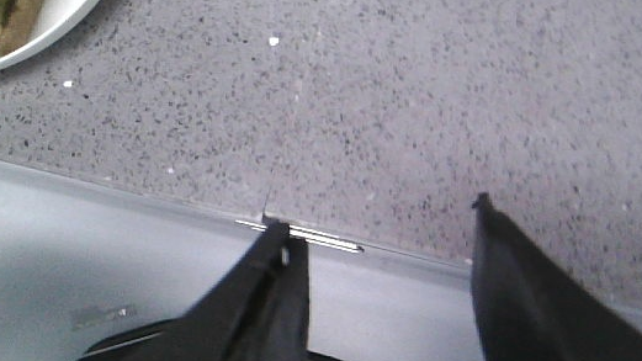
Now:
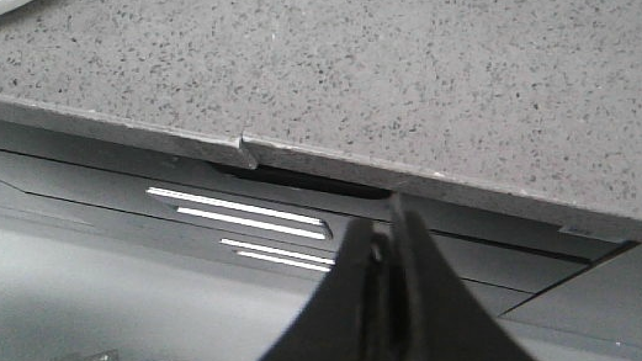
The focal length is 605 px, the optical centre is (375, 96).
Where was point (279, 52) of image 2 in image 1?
[303, 117]
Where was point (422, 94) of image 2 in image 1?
[454, 170]
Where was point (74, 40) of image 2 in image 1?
[86, 96]
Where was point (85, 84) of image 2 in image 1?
[99, 147]
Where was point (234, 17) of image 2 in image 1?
[255, 76]
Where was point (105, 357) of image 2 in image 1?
[123, 312]
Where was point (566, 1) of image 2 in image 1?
[613, 69]
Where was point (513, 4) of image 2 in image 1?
[555, 70]
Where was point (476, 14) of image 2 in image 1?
[514, 80]
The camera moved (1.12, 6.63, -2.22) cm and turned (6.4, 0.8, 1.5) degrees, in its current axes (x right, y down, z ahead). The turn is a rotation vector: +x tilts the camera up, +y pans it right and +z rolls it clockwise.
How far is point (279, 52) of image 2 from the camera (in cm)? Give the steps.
Match in image 1: (303, 117)
Lens distortion: small
With the camera's turn undone = (303, 117) rotated by (-6.4, -0.8, -1.5) degrees = (295, 187)
Parallax in y = 187 − 52 = 135 px
Pixels from centre = 187 − 96 = 91 px
Depth = (focal length × move down − pixels from centre × move ahead) / parallax = (605 × 6.63 − 91 × (-2.22)) / 135 = (4011.15 − (-202.02)) / 135 = 4213.17 / 135 = 31.2 cm
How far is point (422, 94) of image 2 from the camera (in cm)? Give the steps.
Match in image 1: (454, 170)
Lens distortion: small
With the camera's turn undone = (454, 170) rotated by (-6.4, -0.8, -1.5) degrees = (450, 238)
Parallax in y = 238 − 94 = 144 px
Pixels from centre = 238 − 96 = 142 px
Depth = (focal length × move down − pixels from centre × move ahead) / parallax = (605 × 6.63 − 142 × (-2.22)) / 144 = (4011.15 − (-315.24)) / 144 = 4326.39 / 144 = 30.0 cm
